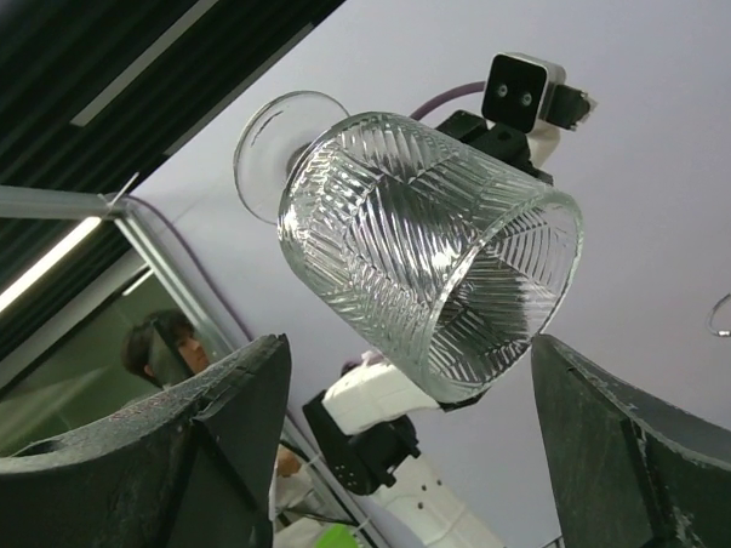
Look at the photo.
(1) Quick one: depth of the spot at column 155, row 212 in millimetres? Roughly is fine. Answer in JSON.
Solution: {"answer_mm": 958}
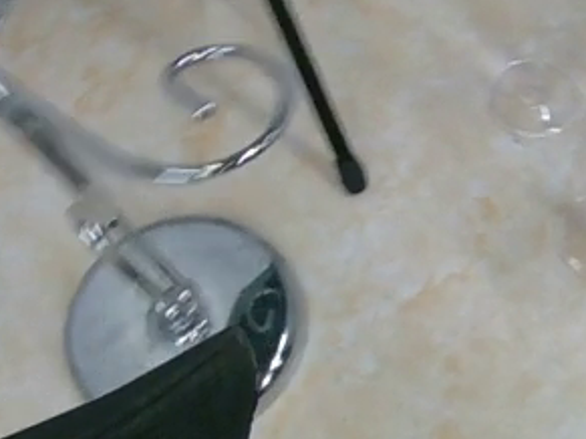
(2) Quick one: depth of the spot at column 494, row 276 in millimetres? Roughly is fine. Answer in JSON.
Solution: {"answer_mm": 570}
